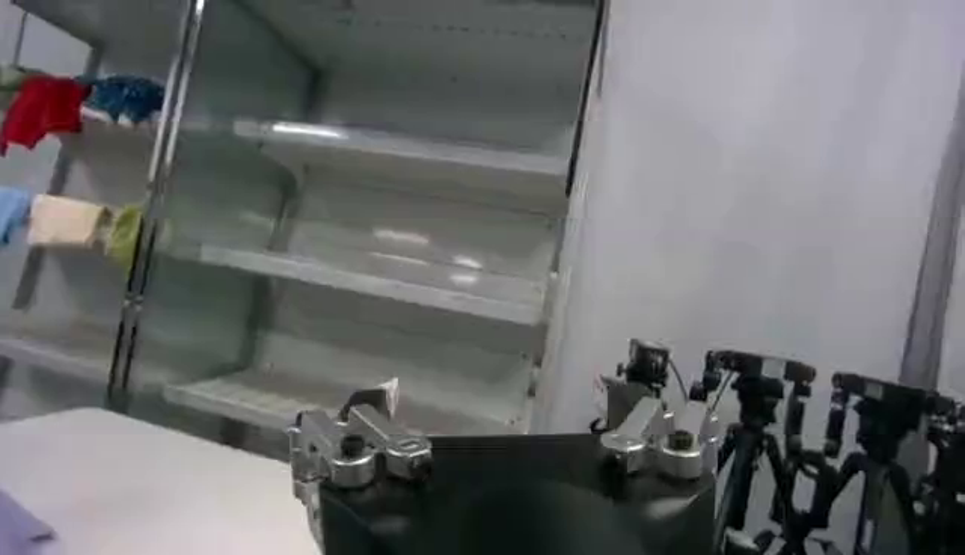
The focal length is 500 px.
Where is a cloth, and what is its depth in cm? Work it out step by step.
Location: (45, 109)
Edge pixels: (43, 76), (43, 137)
Size in the image = 137 − 76 = 61 px
Physical size ≈ 17.4 cm
Distance = focal length × physical size / size in the image = 500 × 17.4 / 61 = 142.6 cm
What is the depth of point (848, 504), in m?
1.386
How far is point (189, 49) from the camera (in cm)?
117.3
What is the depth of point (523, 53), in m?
1.349
